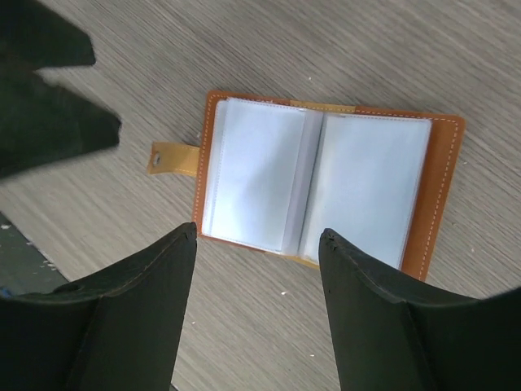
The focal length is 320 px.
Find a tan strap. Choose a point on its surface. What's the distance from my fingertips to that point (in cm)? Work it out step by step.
Where the fingertips would meet: at (255, 233), depth: about 14.9 cm
Tan strap: at (171, 158), depth: about 22.0 cm
Ahead = object depth - fingertip depth = 22.0 - 14.9 = 7.1 cm
Right of the fingertips: about -6.0 cm
Down from the fingertips: about -4.3 cm
Distance = sqrt(ahead^2 + right^2 + down^2) = sqrt(7.1^2 + (-6.0)^2 + (-4.3)^2) = 10.2 cm
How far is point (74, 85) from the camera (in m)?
0.248
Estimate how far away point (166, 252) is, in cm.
10.6
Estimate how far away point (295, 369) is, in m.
0.230
